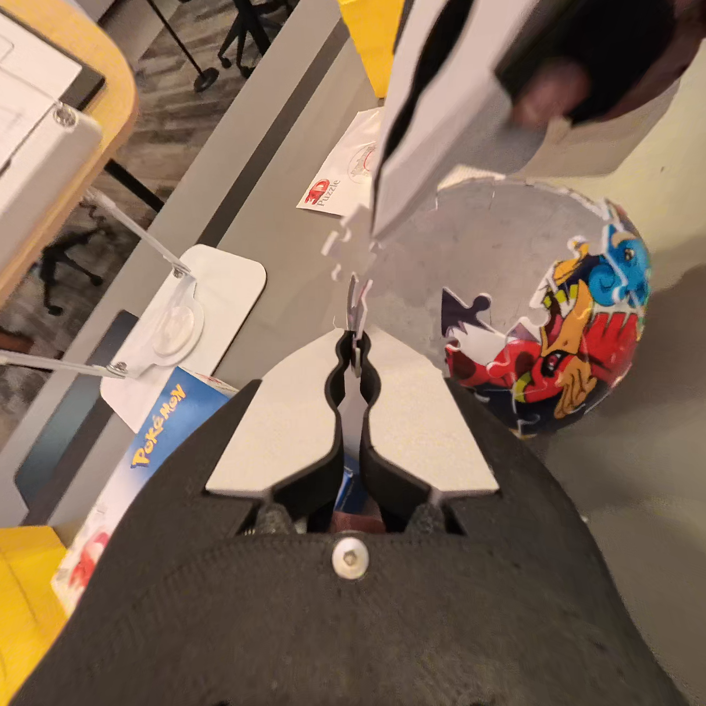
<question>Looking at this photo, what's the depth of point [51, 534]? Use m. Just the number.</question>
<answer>0.311</answer>
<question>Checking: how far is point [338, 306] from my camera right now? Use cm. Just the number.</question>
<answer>28.0</answer>
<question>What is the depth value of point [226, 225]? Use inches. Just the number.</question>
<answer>15.6</answer>
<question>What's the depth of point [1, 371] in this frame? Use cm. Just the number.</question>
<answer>203.7</answer>
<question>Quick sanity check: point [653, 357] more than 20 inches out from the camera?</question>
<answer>No.</answer>
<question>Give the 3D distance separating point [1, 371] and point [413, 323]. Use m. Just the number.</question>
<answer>3.110</answer>
